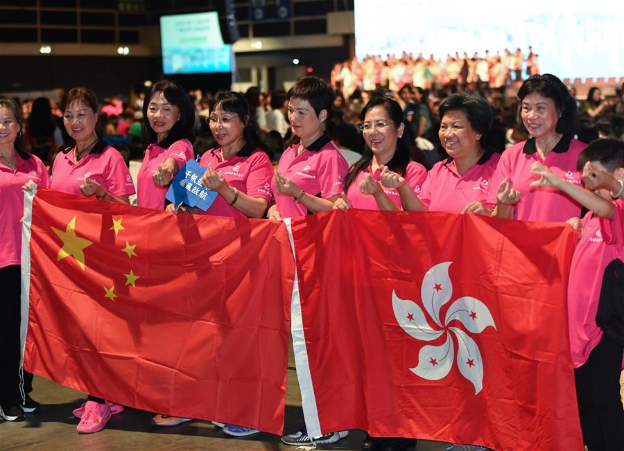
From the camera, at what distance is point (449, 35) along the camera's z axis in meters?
16.4

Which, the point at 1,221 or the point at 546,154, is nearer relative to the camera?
the point at 546,154

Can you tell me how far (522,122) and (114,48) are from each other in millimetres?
24233

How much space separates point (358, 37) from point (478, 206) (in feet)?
48.4

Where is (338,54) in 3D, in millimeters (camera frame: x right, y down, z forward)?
(768, -4929, 23625)

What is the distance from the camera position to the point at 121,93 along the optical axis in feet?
84.3

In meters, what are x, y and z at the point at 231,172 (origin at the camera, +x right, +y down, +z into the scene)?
(-0.36, -0.24, 3.71)

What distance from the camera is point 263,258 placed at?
3.41m

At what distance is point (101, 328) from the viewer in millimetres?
3783

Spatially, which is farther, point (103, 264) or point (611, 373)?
point (103, 264)

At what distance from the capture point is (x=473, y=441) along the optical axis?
3.14 meters

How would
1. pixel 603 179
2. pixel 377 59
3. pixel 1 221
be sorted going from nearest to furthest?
pixel 603 179 → pixel 1 221 → pixel 377 59

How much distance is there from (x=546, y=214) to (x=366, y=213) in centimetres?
70

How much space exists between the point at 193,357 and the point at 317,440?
25.7 inches

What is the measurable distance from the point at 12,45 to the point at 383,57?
11.8m

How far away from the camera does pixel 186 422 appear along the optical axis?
12.8ft

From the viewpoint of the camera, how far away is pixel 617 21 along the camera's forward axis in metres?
14.0

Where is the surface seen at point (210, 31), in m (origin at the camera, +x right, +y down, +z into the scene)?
(-2.89, -5.52, 23.36)

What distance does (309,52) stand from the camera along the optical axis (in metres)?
24.4

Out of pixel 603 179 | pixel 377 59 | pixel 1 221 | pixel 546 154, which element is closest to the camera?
pixel 603 179

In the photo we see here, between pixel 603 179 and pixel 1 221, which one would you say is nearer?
pixel 603 179

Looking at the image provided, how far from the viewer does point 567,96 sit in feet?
10.7

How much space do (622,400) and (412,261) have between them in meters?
1.52
